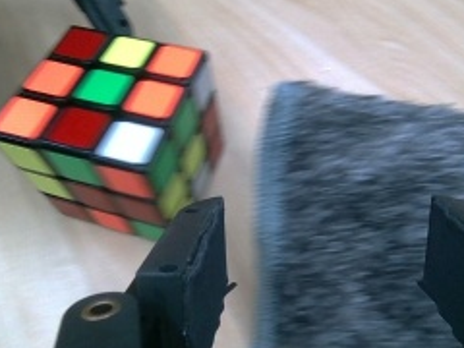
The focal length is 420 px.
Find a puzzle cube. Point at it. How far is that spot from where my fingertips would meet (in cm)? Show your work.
Where the fingertips would meet: pixel (324, 221), depth ≈ 11.2 cm
Puzzle cube: pixel (105, 128), depth ≈ 13.4 cm
Ahead = object depth − fingertip depth = 13.4 − 11.2 = 2.2 cm
Right of the fingertips ≈ -6.8 cm
Down from the fingertips ≈ -2.8 cm
Straight-line distance = √(ahead² + right² + down²) = √(2.2² + (-6.8)² + (-2.8)²) = 7.7 cm
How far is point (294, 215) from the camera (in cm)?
14.9
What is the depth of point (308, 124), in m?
0.144
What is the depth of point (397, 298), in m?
0.145
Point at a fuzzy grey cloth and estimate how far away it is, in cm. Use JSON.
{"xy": [372, 327], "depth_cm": 14.2}
